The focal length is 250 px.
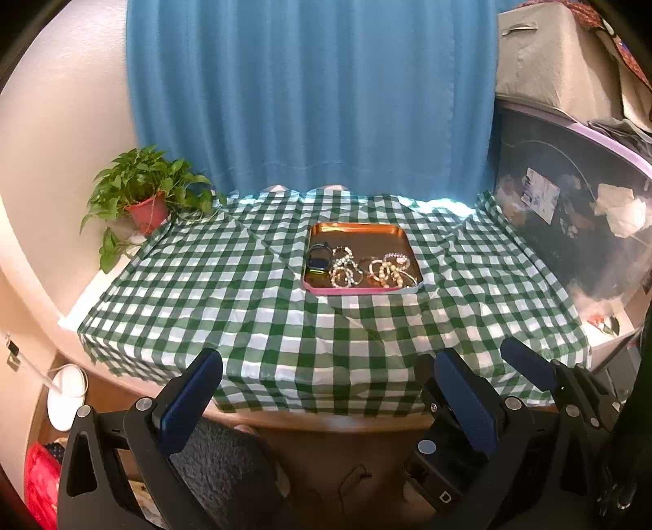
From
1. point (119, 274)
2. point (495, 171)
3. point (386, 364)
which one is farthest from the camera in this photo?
point (495, 171)

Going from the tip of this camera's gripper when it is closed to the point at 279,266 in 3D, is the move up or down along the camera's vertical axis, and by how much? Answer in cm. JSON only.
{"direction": "up", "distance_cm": 5.5}

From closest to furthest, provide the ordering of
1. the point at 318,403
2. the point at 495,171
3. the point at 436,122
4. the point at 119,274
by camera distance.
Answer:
the point at 318,403 → the point at 119,274 → the point at 436,122 → the point at 495,171

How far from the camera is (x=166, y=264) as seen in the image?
584mm

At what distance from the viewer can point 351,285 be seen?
521 millimetres

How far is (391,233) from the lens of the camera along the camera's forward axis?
0.670 metres

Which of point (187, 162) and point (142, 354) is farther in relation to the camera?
point (187, 162)

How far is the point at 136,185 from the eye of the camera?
1.845 ft

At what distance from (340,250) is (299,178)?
34.8 centimetres

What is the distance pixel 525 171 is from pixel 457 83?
0.338 meters

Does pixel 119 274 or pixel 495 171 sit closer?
pixel 119 274

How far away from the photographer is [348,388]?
0.365 m

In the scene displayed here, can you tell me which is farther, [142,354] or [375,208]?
[375,208]

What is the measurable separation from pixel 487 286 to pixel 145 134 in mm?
1207

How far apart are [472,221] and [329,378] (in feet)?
2.301

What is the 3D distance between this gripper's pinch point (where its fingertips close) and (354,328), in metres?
0.316

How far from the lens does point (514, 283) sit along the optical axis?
0.502 m

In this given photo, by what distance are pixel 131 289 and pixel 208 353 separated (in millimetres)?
609

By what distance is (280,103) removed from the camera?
25.27 inches

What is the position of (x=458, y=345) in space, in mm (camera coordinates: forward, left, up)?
(389, -233, -123)

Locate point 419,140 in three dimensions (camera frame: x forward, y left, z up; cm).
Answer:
(65.1, -28.5, 41.5)

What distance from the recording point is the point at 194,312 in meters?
0.462

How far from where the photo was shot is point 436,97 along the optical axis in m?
0.547

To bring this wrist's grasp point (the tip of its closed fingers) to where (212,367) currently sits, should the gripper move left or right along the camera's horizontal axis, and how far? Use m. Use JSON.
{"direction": "left", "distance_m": 0.055}

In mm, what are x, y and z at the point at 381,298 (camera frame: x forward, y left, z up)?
(488, -108, -44)

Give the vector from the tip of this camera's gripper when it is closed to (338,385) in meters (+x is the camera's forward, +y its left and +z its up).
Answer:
(0.229, -0.019, -0.134)

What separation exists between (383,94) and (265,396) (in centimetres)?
81.0
